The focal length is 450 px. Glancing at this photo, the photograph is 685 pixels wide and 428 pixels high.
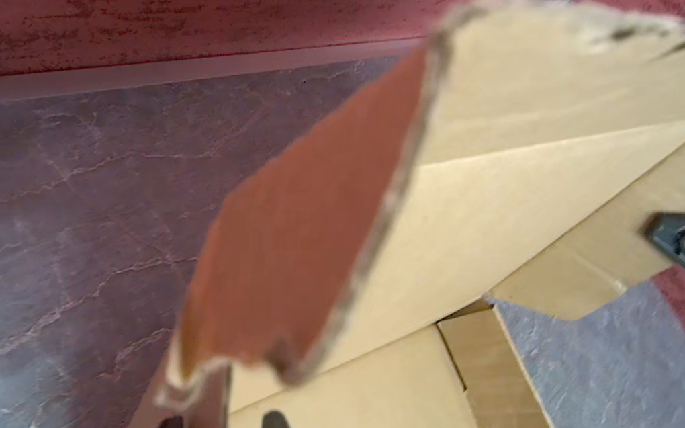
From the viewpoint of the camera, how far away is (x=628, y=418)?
0.515m

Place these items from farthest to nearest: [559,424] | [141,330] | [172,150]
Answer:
[559,424] > [172,150] > [141,330]

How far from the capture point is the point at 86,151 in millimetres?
262

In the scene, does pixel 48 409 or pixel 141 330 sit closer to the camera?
pixel 48 409

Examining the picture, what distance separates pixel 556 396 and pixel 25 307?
433 millimetres

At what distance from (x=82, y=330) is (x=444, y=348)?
0.833 feet

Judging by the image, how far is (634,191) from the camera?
282 millimetres

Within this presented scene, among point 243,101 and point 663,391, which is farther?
point 663,391

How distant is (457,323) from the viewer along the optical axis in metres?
0.358

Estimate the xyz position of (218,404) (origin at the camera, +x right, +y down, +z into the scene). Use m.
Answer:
(-0.024, 0.034, 0.085)

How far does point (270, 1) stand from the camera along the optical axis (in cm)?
35.6

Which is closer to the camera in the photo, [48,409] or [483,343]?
[48,409]

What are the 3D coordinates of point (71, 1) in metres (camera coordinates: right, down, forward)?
(-0.165, -0.123, 0.240)

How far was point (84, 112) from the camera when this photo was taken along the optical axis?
10.65 inches

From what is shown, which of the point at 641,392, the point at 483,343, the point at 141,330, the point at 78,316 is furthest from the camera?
the point at 641,392

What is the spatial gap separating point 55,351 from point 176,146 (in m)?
0.150

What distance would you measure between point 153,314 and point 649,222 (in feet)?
0.915

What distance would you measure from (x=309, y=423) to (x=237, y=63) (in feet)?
0.876

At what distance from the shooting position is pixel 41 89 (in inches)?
10.18

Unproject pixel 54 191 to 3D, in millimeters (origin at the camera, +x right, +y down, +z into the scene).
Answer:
(-174, -12, 241)

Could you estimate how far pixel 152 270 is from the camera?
0.266m

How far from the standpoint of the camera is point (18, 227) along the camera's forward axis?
0.729 feet

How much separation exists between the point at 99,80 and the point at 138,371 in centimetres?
18.9
